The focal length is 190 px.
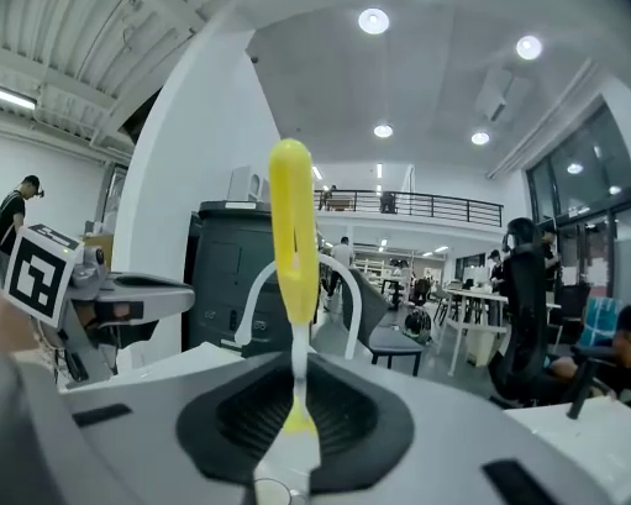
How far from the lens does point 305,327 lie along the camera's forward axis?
0.100m

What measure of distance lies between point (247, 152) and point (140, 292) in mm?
2550

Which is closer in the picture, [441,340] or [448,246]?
[441,340]

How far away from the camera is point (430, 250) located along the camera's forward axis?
5.781 meters

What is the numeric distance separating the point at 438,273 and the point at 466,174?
3.361 meters

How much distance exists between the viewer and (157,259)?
562mm

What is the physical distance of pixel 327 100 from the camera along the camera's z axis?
4.047 metres

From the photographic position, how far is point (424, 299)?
187.82 inches

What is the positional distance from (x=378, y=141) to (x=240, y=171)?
474.0 centimetres

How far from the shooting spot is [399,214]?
5.482 metres

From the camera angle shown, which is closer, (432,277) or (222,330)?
(222,330)

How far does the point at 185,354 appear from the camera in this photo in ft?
1.405

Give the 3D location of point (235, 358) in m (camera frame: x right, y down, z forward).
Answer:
(-0.235, 0.313, 0.471)

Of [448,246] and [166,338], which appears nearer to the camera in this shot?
[166,338]

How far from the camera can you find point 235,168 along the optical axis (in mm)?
1990

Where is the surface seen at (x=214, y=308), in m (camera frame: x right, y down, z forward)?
(-0.419, 0.228, 0.688)

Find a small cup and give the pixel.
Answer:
(272, 498)

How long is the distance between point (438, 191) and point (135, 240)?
6.611 metres
